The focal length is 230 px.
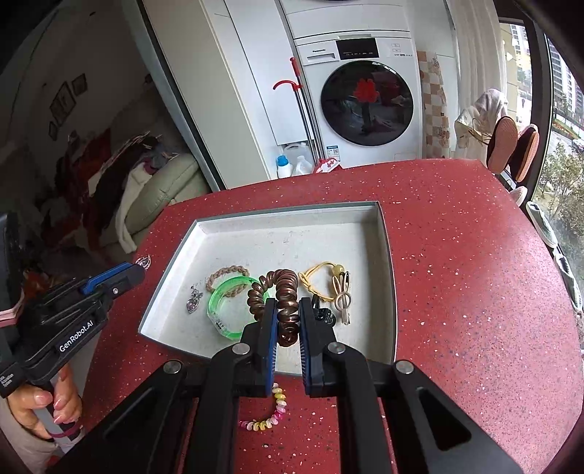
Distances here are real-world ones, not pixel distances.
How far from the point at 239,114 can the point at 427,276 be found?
949mm

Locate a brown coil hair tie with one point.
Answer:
(285,295)

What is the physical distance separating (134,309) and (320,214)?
34.3 cm

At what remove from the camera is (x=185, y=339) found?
246mm

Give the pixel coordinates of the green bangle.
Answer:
(226, 306)

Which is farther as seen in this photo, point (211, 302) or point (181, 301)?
point (181, 301)

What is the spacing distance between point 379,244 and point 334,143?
3.529 feet

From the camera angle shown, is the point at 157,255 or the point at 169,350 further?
the point at 157,255

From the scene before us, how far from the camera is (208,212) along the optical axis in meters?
0.44

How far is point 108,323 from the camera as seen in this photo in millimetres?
310

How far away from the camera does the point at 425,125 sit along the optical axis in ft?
3.15

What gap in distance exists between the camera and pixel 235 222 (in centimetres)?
34.6

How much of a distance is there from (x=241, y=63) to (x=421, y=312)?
3.949 ft

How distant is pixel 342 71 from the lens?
0.82 metres

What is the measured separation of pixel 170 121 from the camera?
109.2 centimetres

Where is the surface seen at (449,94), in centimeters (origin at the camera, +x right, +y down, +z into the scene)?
(93.8, -88.8, 79.1)

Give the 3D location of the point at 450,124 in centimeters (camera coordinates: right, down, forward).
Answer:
(98.6, -74.2, 91.1)

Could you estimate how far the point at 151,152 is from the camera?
3.260ft

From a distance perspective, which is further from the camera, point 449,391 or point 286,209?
point 286,209
